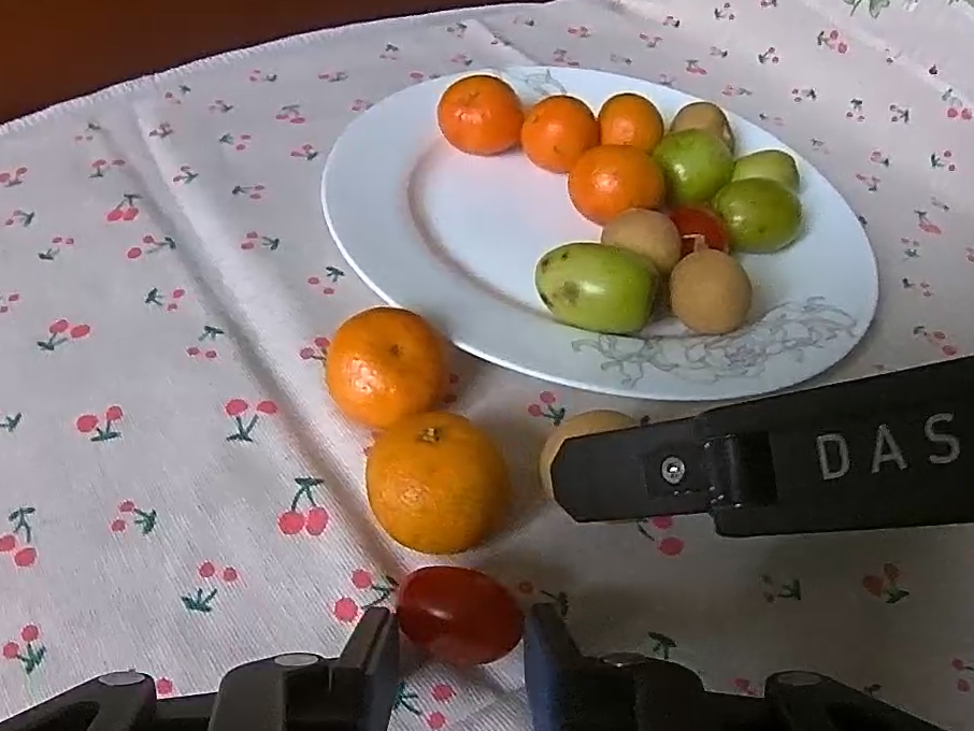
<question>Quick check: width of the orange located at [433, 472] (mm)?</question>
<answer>32 mm.</answer>
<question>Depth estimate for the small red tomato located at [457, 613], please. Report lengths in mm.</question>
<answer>148 mm.</answer>
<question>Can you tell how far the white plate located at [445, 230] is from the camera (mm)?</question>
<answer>266 mm.</answer>
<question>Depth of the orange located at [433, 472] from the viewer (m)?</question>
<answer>0.18 m.</answer>
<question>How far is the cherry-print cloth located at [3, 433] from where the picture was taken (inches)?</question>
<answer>8 in.</answer>
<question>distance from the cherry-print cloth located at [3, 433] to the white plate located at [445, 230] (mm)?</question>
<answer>156 mm.</answer>
